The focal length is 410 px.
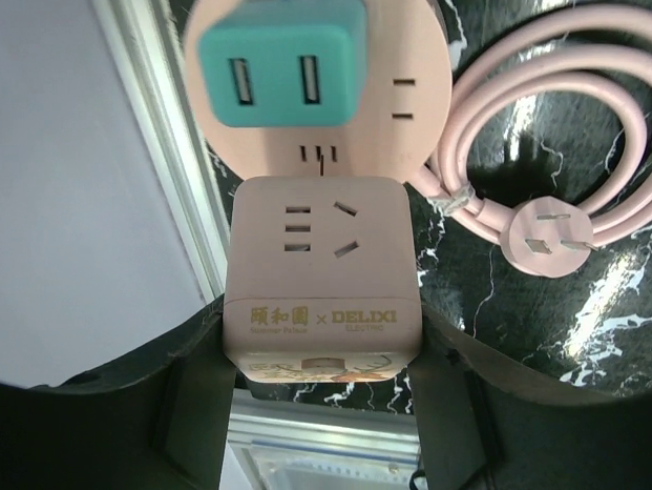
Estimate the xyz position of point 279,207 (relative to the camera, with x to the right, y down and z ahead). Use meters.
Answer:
(-0.014, -0.011, 0.123)

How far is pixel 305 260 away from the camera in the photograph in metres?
0.115

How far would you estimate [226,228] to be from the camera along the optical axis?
24.8 centimetres

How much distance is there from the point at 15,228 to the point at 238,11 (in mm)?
144

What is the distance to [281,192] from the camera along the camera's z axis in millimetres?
125

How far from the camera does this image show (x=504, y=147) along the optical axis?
0.184 metres

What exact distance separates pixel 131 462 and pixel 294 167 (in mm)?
130

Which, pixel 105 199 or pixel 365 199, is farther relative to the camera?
pixel 105 199

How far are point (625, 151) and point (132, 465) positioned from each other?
0.204 m

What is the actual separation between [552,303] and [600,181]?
88mm

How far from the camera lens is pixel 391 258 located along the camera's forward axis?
115 millimetres

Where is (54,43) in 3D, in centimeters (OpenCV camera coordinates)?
(-13.0, -9.6, 19.6)

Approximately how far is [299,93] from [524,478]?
0.312 feet

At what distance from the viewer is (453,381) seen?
0.083 meters

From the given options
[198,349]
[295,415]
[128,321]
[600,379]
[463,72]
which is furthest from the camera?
[295,415]

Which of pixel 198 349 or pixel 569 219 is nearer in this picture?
pixel 198 349

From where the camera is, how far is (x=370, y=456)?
0.434 metres

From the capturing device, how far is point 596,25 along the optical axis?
0.470 feet

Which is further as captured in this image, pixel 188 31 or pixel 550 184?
pixel 550 184

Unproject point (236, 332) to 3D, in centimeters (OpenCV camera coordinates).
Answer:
(-2.3, 2.3, 10.7)

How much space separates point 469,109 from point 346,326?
0.351 feet

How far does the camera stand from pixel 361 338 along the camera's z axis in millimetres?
106

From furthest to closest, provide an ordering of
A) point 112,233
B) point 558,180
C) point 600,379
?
point 600,379, point 112,233, point 558,180
